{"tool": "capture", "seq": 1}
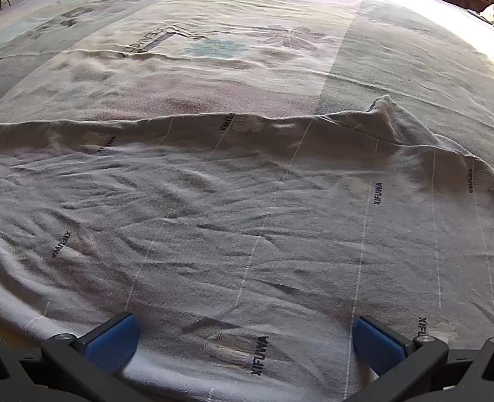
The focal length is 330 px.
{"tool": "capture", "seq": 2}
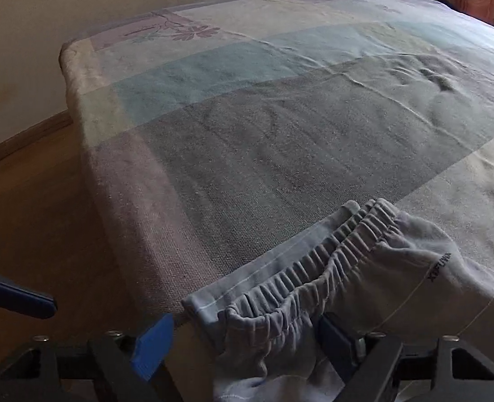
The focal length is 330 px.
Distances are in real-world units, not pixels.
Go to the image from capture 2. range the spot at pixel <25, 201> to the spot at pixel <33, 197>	3 cm
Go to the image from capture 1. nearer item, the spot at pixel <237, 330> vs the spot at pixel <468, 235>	the spot at pixel <237, 330>
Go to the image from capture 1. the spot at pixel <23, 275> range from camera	15 cm
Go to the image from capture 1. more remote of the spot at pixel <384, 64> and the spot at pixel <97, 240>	the spot at pixel <384, 64>
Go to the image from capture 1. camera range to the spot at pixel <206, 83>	30 cm
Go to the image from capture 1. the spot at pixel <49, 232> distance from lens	17 cm
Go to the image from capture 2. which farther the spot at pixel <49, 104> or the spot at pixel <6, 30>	the spot at pixel <49, 104>
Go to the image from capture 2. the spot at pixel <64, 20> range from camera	113 cm
